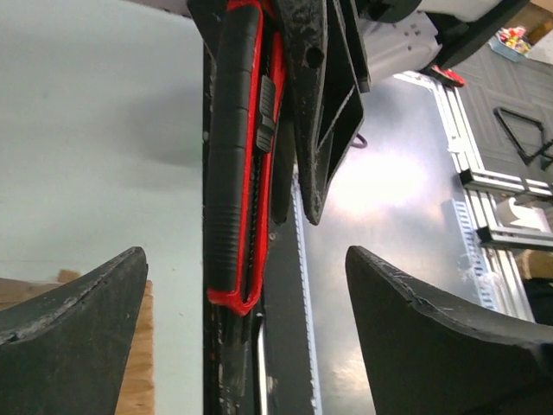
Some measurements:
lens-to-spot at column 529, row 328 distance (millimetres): 71
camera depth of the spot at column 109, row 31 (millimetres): 538
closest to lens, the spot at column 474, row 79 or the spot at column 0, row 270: spot at column 0, row 270
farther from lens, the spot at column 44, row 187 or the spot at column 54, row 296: spot at column 44, row 187
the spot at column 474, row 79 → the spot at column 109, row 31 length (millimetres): 2814
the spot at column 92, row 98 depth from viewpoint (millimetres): 483
